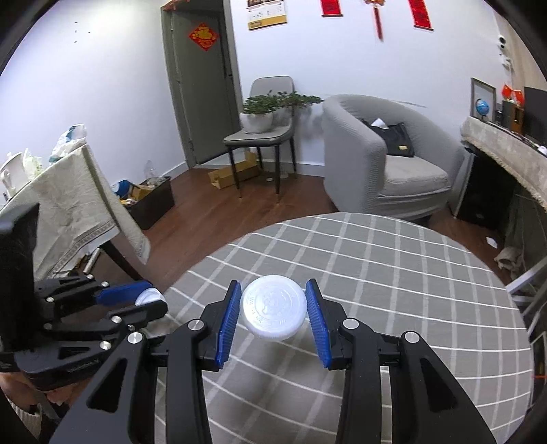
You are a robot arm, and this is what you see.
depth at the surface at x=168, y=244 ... 1.160 m
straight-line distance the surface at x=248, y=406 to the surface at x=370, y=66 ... 1.616 m
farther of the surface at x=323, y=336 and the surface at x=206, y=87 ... The surface at x=206, y=87
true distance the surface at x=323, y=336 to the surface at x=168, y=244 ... 1.268 m
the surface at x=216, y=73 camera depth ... 1.921 m
